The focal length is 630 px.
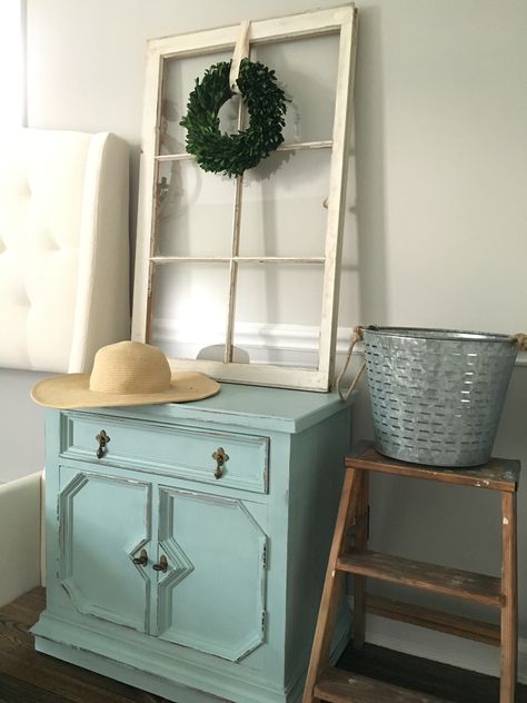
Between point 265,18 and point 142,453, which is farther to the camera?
point 265,18

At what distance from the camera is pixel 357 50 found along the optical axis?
184cm

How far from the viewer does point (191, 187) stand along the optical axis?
2.05m

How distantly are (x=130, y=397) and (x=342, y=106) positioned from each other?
39.5 inches

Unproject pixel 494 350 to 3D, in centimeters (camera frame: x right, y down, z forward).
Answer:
(52, 0, 141)

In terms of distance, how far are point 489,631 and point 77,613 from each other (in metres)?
1.12

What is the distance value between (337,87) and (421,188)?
15.0 inches

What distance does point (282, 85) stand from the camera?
1.92 m

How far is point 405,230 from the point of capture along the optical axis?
1818mm

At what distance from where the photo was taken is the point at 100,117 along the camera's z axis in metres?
2.24

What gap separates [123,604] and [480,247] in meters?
1.38

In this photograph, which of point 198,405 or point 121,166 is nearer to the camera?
point 198,405

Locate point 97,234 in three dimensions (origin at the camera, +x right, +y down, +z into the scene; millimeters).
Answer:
(-537, -379, 2023)

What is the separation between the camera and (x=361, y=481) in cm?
176

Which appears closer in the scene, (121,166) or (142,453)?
(142,453)

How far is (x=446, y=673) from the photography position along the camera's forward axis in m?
1.78

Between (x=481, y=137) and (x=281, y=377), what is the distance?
2.85 ft

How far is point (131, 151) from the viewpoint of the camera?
2.20m

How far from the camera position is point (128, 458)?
1662mm

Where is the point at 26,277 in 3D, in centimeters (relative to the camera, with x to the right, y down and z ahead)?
(-83, -26, 220)

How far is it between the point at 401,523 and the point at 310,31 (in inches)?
58.2
